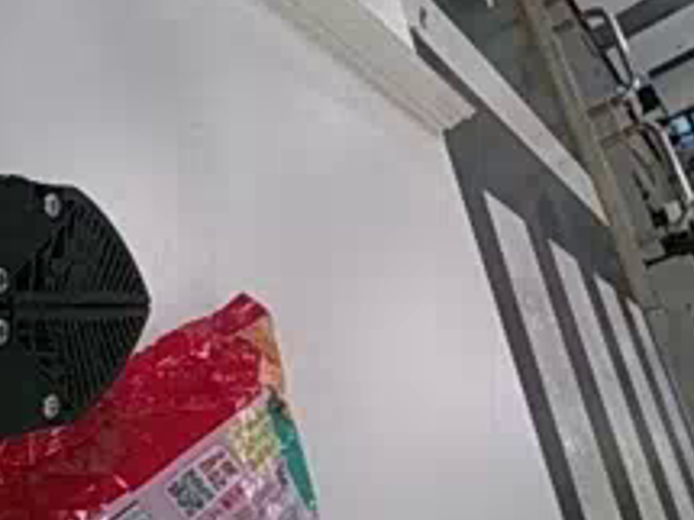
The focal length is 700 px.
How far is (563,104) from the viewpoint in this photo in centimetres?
693.7

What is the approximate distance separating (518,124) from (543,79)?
2.131m

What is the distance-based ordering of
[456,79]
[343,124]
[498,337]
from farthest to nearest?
[456,79]
[498,337]
[343,124]

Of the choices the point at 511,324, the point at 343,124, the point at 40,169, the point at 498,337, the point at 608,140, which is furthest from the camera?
the point at 608,140

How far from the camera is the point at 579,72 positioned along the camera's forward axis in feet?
25.066

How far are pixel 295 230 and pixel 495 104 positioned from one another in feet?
14.190

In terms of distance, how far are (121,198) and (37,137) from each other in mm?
43

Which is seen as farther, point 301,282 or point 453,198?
point 453,198

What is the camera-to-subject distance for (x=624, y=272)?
242.08 inches

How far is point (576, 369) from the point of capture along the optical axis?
3660 millimetres

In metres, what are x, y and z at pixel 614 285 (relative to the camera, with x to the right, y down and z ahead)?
(2.106, 0.207, 5.471)

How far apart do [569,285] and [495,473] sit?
12.923 feet

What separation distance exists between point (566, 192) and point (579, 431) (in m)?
2.586

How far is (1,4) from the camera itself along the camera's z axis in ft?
1.052

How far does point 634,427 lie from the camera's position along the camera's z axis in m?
4.169

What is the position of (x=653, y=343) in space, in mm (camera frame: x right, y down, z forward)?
(2638, 725, 5947)

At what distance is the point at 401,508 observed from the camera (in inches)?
15.69

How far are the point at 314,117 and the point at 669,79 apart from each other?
49.206ft

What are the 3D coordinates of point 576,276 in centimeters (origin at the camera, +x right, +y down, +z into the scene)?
(148.6, 10.8, 452.5)

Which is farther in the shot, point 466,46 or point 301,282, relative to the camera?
point 466,46

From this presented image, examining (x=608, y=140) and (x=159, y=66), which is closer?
(x=159, y=66)

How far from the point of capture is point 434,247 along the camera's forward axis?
1.969 ft

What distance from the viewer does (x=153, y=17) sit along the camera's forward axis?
16.06 inches
